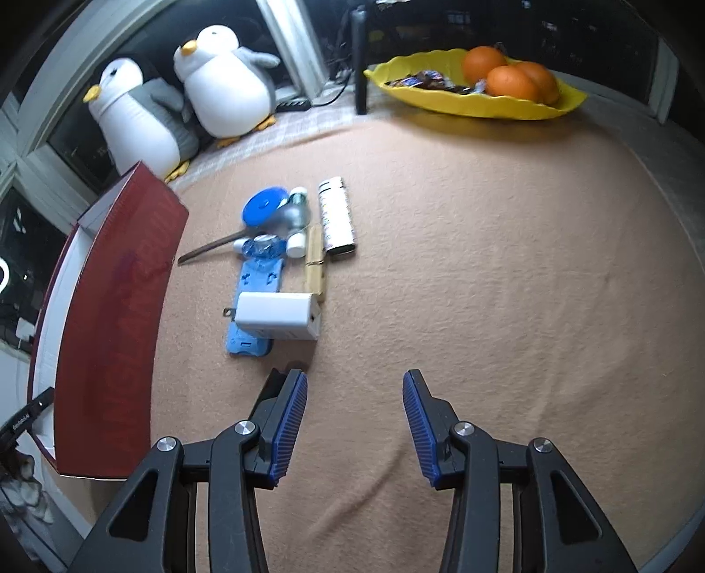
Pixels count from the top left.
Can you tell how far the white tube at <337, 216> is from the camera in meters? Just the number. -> 0.209
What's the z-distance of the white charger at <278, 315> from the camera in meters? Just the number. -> 0.153
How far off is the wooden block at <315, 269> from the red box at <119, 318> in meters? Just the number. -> 0.180
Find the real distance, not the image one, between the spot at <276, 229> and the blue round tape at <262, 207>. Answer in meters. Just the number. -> 0.039
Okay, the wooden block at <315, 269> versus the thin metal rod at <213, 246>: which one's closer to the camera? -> wooden block
